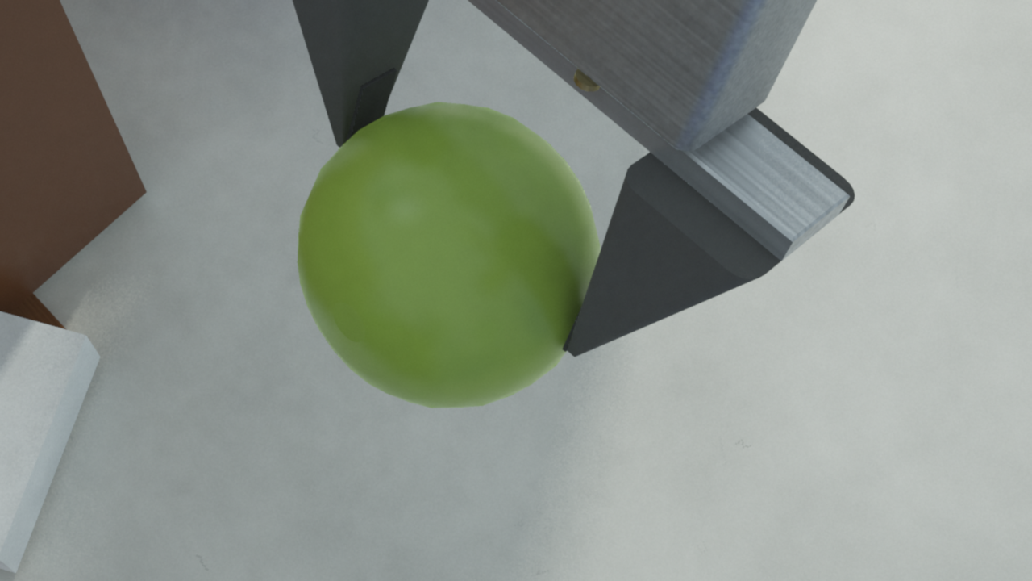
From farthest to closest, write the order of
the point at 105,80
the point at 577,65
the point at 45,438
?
the point at 105,80 > the point at 45,438 > the point at 577,65

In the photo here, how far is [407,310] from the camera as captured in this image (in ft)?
1.071

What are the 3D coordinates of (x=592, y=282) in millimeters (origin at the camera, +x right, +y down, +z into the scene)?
(14, -2, 318)

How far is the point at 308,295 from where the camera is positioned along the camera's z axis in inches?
13.63

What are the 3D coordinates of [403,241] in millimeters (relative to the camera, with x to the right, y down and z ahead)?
(-21, -9, 324)

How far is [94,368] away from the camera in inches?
21.40

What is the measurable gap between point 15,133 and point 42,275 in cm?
8.1

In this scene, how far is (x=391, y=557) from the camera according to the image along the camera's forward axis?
20.74 inches

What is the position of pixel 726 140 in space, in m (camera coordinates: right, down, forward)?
(0.036, -0.026, 0.294)

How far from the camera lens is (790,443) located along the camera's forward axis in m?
0.542

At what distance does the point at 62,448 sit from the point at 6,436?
0.073 ft

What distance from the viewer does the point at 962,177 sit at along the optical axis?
0.576 m

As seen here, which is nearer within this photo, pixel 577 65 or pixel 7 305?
pixel 577 65

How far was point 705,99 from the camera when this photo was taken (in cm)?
27.6

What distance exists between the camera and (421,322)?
1.073 ft

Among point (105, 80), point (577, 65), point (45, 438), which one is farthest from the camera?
point (105, 80)

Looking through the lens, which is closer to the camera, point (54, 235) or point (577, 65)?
point (577, 65)

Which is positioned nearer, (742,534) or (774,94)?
(742,534)

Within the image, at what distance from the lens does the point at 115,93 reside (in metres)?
0.583

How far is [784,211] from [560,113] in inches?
11.87

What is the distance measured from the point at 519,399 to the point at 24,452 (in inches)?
6.02

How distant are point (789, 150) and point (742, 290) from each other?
0.874 feet

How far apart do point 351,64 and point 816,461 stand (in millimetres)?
258
